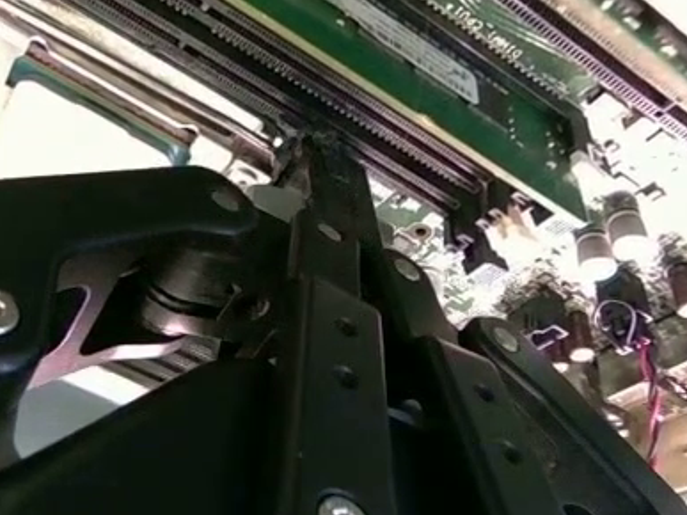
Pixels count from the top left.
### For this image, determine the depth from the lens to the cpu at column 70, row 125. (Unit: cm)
About 15.1 centimeters from the camera.

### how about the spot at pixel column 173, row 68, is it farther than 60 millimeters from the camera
Yep.

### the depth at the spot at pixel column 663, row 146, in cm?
I'd say 15.2 centimeters.

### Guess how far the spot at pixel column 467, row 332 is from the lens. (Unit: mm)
About 129 millimeters.

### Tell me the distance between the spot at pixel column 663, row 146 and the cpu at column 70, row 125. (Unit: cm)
I get 12.7 centimeters.

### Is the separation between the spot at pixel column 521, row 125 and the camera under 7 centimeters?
Nope.

